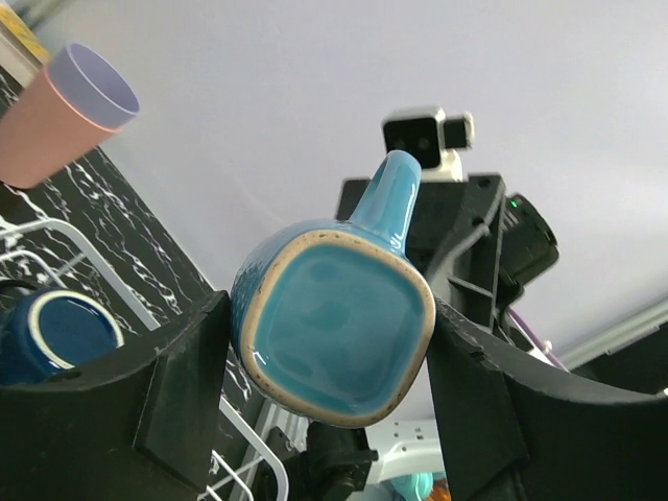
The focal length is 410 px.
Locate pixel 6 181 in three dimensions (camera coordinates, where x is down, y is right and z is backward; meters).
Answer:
(-0.079, -0.356, -0.435)

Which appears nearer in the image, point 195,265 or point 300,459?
point 300,459

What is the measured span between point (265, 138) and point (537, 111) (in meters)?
0.46

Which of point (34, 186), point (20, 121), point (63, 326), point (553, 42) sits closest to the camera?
point (63, 326)

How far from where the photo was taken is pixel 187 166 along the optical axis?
0.72m

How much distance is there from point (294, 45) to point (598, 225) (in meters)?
0.61

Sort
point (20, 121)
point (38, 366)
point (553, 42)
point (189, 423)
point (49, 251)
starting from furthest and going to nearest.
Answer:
point (553, 42)
point (49, 251)
point (20, 121)
point (38, 366)
point (189, 423)

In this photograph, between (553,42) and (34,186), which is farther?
(553,42)

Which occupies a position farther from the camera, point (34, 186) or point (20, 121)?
point (34, 186)

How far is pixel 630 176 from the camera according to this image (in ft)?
2.25

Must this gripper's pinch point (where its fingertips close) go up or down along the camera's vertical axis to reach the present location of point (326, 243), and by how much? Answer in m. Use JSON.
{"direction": "up", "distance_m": 0.022}

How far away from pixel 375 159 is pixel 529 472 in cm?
66.0

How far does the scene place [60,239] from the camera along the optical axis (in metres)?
0.46

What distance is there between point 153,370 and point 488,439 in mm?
73

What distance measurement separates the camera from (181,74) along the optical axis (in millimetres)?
676

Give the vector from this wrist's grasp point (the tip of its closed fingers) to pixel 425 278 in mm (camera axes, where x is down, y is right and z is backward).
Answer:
(-8, 44, -41)

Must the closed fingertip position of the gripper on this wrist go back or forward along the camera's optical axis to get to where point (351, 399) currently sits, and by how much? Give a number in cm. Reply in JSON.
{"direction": "back", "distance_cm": 3.7}

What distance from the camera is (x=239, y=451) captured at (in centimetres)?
51.8

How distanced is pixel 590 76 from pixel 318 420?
0.75 meters

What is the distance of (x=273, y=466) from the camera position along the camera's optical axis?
38.5 cm

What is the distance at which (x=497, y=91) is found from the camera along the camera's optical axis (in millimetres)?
660

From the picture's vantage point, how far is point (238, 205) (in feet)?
2.40

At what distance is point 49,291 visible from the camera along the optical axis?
0.929 feet

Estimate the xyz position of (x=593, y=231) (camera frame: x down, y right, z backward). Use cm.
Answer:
(-4.1, 45.6, -71.4)

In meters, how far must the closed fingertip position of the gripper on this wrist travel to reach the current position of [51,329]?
0.23

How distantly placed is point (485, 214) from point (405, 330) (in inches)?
5.91

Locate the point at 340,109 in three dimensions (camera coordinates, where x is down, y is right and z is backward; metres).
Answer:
(-0.243, 0.009, -0.680)
